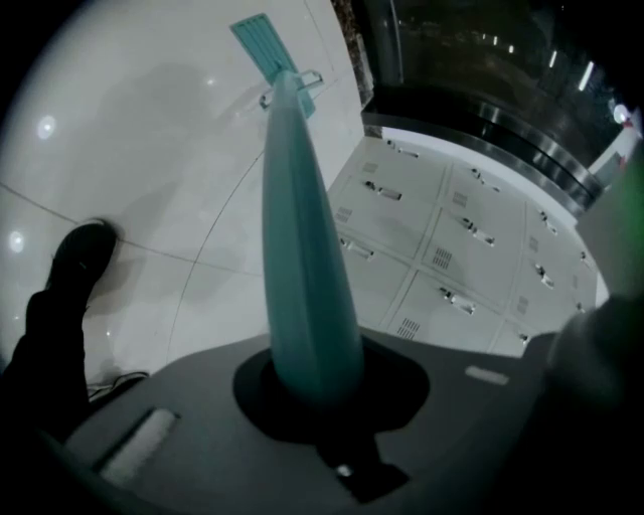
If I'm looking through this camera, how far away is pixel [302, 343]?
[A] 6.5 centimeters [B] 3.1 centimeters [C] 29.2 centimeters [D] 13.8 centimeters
A
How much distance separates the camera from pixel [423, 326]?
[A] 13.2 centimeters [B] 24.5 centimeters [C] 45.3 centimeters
C
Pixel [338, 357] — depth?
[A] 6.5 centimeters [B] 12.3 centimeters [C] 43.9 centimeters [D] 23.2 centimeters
A
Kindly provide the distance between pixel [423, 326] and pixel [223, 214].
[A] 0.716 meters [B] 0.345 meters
A
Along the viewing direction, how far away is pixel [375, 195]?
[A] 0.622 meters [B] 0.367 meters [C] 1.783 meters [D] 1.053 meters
A
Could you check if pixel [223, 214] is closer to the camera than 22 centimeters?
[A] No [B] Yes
A
